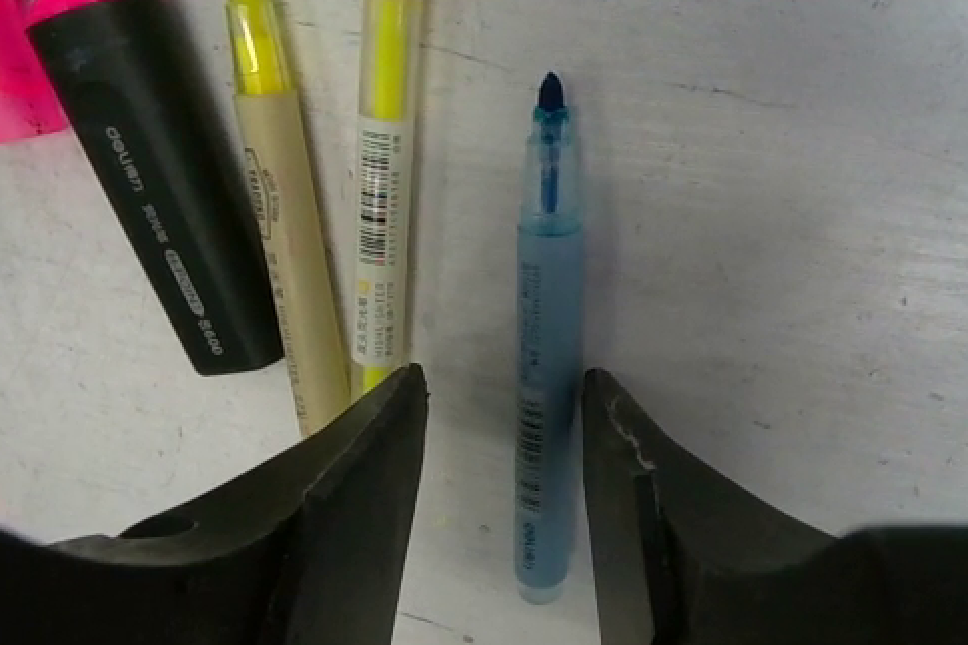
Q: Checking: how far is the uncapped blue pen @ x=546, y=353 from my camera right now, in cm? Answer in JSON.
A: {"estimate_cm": 14}
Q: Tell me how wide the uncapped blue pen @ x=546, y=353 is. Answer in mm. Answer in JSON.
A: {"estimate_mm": 11}
